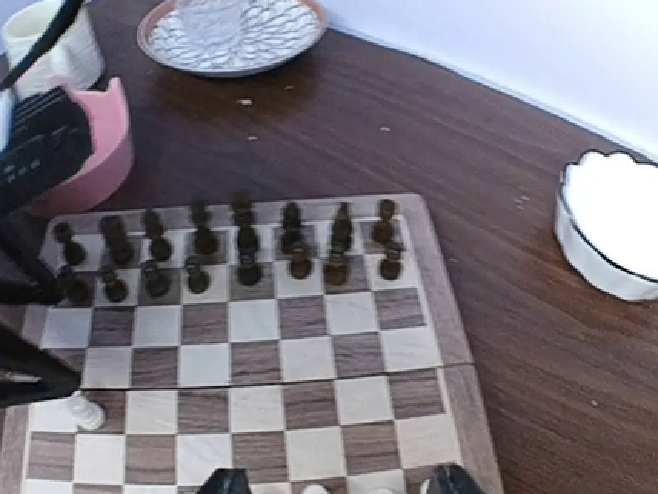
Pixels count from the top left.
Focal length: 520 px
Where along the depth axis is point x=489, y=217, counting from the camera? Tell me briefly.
Approximately 41.5cm.

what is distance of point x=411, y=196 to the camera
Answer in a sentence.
The depth is 39.3cm.

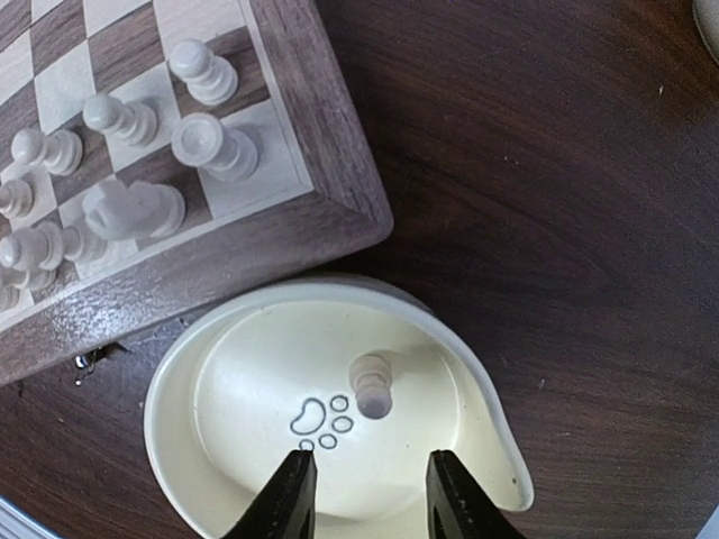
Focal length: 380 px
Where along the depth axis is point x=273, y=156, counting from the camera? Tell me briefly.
Approximately 11.3cm.

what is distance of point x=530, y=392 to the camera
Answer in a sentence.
The depth is 15.4cm.

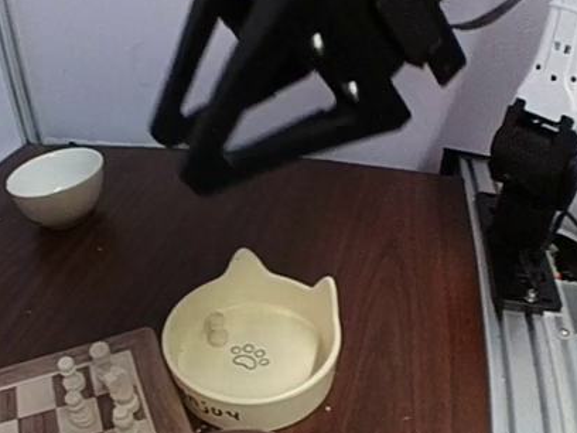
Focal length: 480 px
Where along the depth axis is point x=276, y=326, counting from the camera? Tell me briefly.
Approximately 37.0cm.

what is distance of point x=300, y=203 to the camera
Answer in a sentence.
The depth is 54.8cm.

